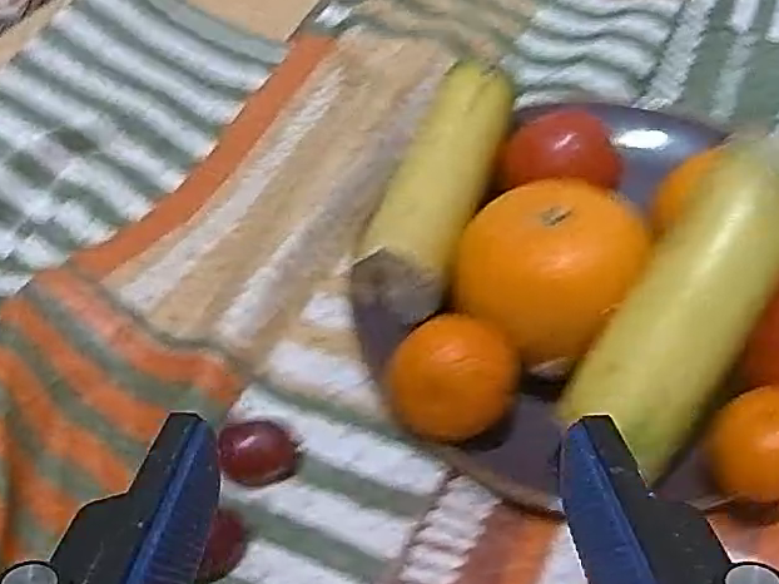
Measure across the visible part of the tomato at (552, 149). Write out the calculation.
Actual span ≈ 4.3 cm
Edges: (501, 149), (614, 149)
Span in pixels = 614 − 501 = 113 px
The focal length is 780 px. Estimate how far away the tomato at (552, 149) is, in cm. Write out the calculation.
Depth = focal length × actual span / span in pixels = 780 × 4.3 / 113 = 29.7 cm
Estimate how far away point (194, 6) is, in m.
0.411
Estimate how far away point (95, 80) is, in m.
0.371
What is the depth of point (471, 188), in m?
0.273
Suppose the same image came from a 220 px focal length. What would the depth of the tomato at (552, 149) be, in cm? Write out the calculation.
Depth = focal length × actual span / span in pixels = 220 × 4.3 / 113 = 8.4 cm
